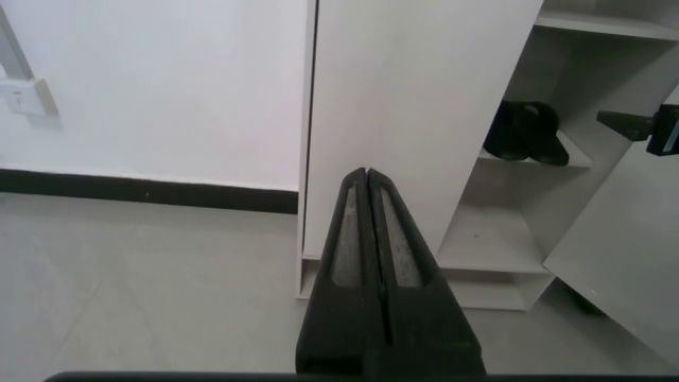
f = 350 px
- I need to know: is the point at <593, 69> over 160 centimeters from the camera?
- no
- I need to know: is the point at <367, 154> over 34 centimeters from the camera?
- yes
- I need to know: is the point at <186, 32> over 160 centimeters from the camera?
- no
